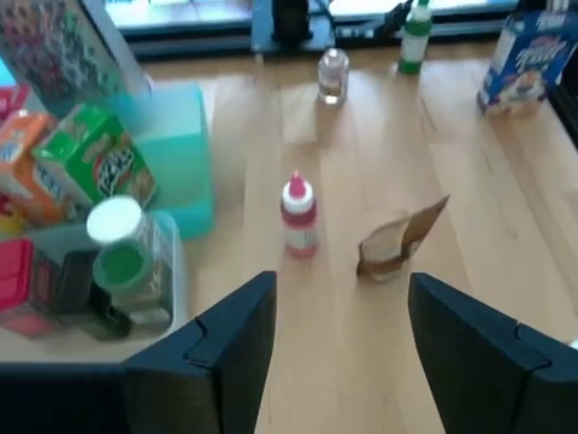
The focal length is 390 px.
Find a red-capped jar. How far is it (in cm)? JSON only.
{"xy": [15, 273], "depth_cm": 32.5}
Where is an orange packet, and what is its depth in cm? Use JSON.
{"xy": [6, 164], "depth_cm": 33.3}
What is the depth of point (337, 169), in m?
0.48
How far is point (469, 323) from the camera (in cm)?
7.4
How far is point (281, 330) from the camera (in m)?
0.38
